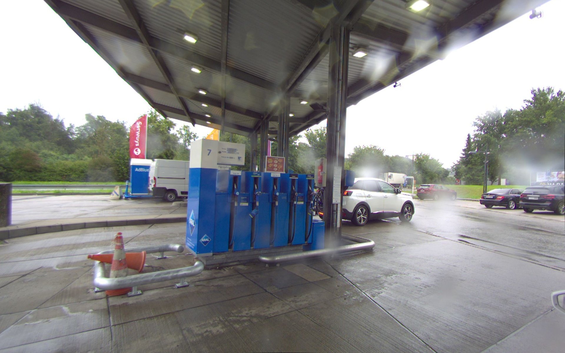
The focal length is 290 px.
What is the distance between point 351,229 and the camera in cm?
850

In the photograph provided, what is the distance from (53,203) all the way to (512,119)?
57592 millimetres

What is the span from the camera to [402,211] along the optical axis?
11145 mm

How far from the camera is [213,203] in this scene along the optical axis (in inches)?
186

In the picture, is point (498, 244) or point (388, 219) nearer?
point (498, 244)

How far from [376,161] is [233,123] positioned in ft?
205

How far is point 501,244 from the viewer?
6.89 metres

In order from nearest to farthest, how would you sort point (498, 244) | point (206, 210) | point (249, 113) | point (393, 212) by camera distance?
point (206, 210), point (498, 244), point (393, 212), point (249, 113)

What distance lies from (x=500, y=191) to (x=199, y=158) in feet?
72.9

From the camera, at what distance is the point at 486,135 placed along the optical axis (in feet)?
155

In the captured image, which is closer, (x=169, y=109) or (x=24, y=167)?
(x=169, y=109)

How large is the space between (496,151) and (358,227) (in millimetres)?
51685

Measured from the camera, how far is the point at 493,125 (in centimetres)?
4998

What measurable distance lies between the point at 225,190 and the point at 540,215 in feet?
54.9

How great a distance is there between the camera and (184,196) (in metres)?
4.52

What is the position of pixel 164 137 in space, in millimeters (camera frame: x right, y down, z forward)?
(-17059, -5544, 40979)

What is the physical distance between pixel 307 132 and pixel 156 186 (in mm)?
50532

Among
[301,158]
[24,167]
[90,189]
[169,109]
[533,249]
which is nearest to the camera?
[533,249]

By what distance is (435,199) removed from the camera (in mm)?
25921

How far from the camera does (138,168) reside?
18.7 metres

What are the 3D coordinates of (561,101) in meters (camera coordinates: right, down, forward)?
(37.71, -10.09, 39.50)

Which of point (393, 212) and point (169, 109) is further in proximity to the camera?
point (169, 109)

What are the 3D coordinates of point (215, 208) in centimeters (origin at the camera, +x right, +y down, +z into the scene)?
(-113, 47, 475)
